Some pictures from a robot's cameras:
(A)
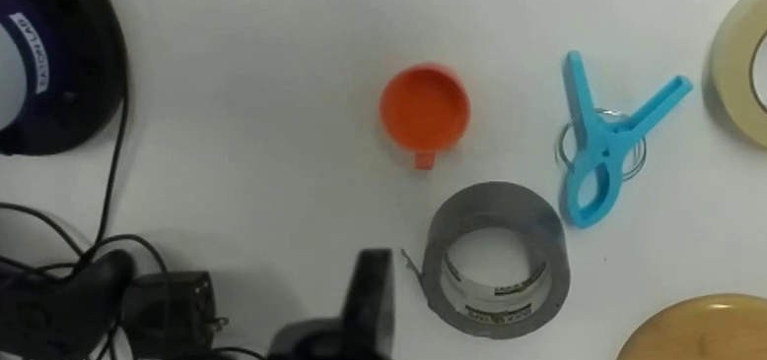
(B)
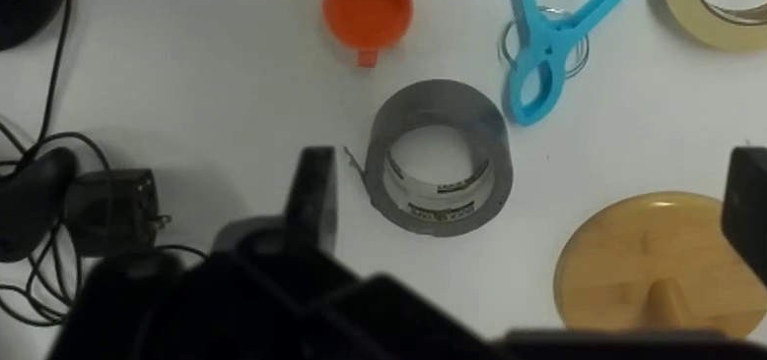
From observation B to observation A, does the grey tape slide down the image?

Yes.

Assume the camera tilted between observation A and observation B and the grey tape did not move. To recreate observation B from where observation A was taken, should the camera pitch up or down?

Down.

